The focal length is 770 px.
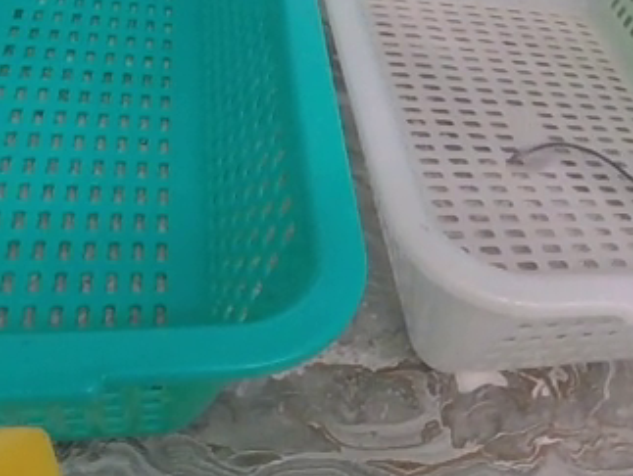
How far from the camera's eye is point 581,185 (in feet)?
1.255

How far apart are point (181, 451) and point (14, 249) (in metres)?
0.105

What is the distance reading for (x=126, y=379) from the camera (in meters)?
0.173

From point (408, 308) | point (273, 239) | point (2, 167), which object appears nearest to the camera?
point (273, 239)

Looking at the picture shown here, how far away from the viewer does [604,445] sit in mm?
295

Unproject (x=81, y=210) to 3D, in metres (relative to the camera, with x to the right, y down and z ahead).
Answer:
(-0.093, -0.012, 0.325)

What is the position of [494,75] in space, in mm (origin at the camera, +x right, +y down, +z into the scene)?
(103, -94, 431)

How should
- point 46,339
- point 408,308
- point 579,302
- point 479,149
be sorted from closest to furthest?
point 46,339, point 579,302, point 408,308, point 479,149

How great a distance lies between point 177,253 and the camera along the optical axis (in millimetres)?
320

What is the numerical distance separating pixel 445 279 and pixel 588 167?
225 millimetres

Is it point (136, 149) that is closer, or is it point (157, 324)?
point (157, 324)

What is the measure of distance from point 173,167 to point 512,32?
0.783ft

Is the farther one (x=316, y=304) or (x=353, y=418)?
(x=353, y=418)

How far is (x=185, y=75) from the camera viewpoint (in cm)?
39.0

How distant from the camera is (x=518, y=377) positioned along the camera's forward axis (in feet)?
1.017

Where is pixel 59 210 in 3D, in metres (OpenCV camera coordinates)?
(-0.101, -0.012, 0.324)

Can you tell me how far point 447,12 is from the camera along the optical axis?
1.535ft

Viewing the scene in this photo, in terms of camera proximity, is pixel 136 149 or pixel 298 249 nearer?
pixel 298 249

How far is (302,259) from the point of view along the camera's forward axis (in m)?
0.209

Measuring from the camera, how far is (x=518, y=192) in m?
0.370

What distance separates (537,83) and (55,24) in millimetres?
261

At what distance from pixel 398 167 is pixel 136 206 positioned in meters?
0.144

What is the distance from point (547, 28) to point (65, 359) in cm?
39.8
